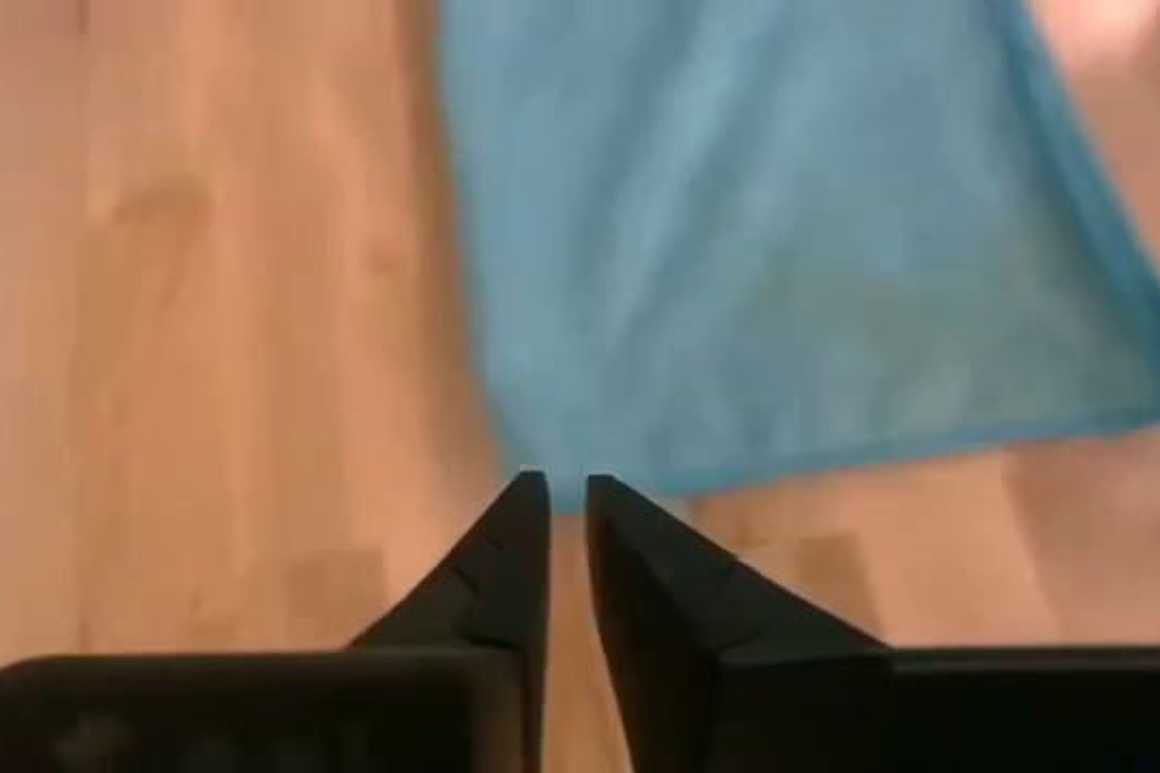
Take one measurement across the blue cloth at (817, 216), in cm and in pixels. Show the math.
Actual size ≈ 19.8 cm
Edges: (465, 259), (1105, 182)
Size in the image = √((1105 − 465)² + (259 − 182)²) = 645 px
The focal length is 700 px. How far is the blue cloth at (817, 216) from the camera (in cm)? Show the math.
Depth = focal length × actual size ÷ size in the image = 700 × 19.8 ÷ 645 = 21.5 cm
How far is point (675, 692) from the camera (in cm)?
6.5
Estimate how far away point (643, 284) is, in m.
0.212
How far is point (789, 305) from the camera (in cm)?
20.8
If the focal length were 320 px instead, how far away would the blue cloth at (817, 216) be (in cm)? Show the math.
Depth = focal length × actual size ÷ size in the image = 320 × 19.8 ÷ 645 = 9.8 cm
